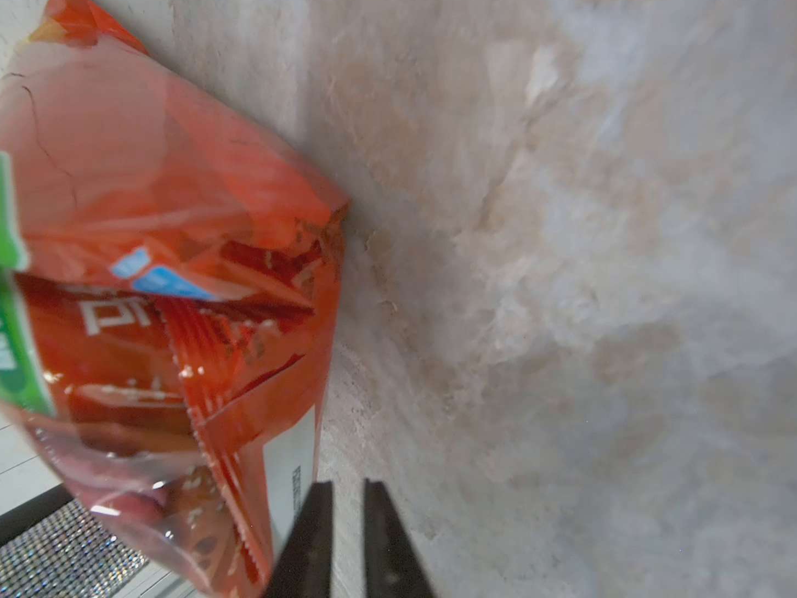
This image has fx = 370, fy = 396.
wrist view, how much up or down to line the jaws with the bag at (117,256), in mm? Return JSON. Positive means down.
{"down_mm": -63}
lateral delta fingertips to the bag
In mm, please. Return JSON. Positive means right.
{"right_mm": -41}
